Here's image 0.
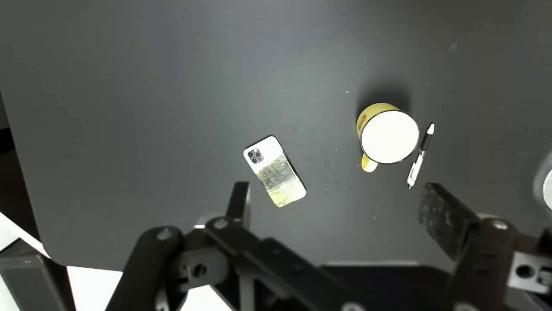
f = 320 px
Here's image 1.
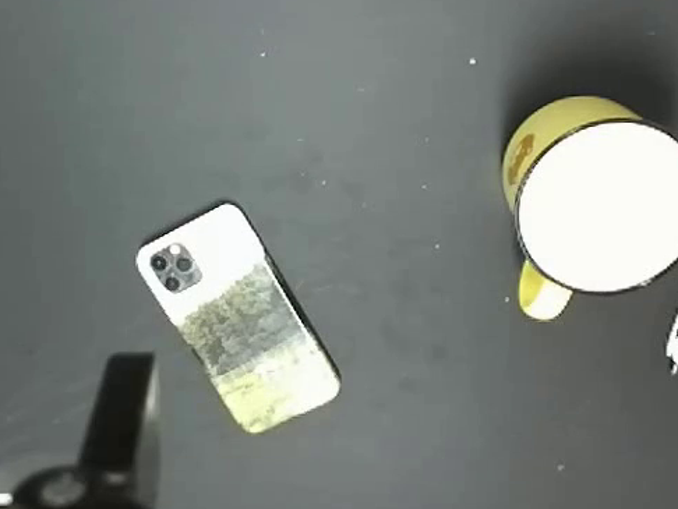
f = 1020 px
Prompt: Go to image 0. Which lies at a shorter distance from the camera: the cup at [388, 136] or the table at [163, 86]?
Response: The cup.

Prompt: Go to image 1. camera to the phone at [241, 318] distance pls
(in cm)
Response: About 65.7 centimetres.

